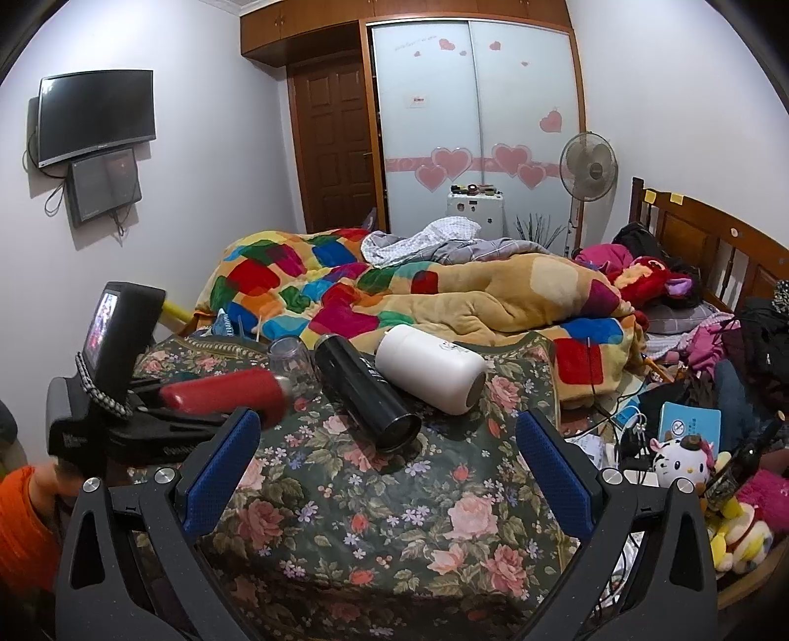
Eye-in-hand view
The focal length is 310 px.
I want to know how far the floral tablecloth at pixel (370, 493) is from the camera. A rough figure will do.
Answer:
30 cm
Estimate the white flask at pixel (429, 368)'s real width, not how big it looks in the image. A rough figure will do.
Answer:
8 cm
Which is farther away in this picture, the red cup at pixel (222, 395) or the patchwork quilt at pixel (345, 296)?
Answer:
The patchwork quilt
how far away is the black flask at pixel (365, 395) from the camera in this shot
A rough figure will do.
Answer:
36 cm
